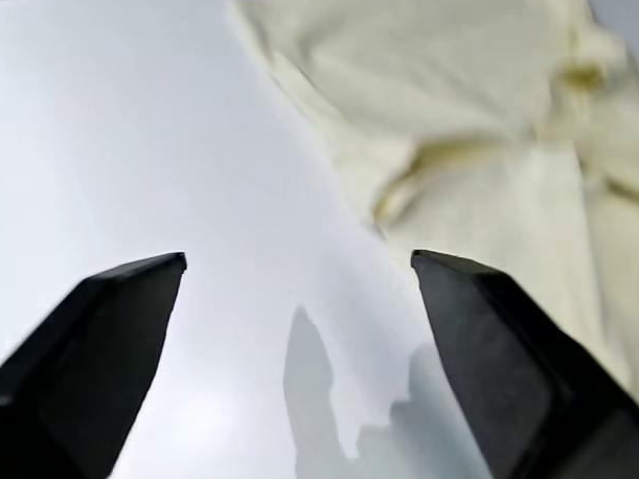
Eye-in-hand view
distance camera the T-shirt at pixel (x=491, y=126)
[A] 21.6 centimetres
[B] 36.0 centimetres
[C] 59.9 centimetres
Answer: [A]
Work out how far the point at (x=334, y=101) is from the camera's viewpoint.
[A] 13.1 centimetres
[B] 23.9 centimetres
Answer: [B]
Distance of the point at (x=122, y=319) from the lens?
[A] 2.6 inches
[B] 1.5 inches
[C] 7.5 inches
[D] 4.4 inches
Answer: [A]
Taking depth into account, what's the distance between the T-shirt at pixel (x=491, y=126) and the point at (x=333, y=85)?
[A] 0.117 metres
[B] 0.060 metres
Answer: [A]
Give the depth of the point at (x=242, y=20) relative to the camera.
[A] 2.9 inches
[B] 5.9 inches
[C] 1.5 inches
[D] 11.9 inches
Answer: [D]
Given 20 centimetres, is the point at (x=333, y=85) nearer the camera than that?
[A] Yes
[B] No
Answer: [B]
